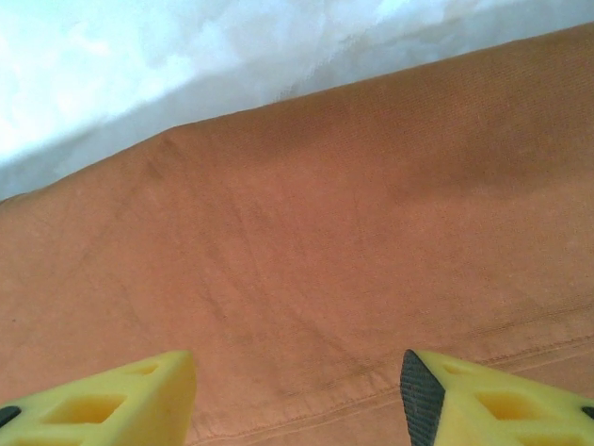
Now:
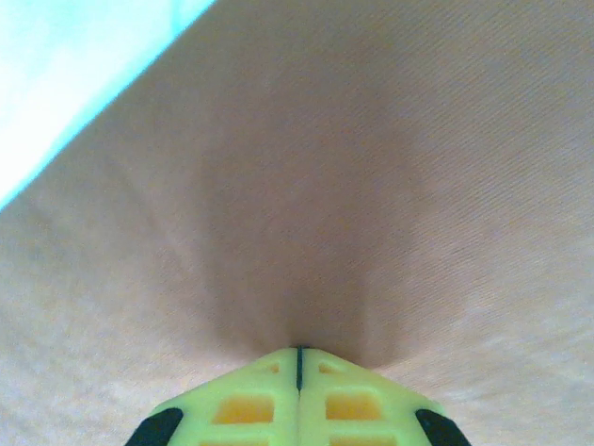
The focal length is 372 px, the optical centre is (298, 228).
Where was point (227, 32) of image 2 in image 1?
out of view
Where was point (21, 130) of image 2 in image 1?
out of view
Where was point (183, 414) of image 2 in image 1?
on the gripper
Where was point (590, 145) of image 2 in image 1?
out of view
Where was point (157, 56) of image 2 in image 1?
out of view
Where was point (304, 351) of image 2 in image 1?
on the gripper
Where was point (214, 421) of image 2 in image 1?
on the gripper
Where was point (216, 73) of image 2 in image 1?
out of view
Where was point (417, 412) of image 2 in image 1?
on the gripper
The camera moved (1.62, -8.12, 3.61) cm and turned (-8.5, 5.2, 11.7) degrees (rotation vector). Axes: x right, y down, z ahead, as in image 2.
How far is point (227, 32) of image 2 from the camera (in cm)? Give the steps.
In image 1: out of view, so can't triangulate
Depth: about 6.8 cm
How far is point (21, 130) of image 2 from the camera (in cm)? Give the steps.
In image 1: out of view, so can't triangulate
Depth: about 7.7 cm
